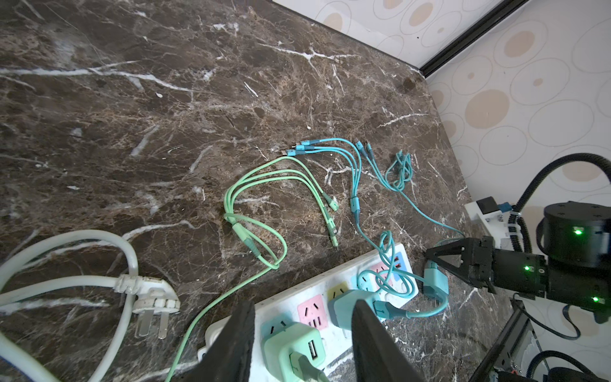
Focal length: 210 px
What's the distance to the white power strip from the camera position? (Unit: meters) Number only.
0.220
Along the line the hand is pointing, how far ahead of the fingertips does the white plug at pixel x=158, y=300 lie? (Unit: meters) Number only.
0.052
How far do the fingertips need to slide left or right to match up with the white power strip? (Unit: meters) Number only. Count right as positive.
-0.020
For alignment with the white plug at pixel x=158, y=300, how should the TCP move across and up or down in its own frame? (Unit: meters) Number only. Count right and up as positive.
-0.114, -0.060
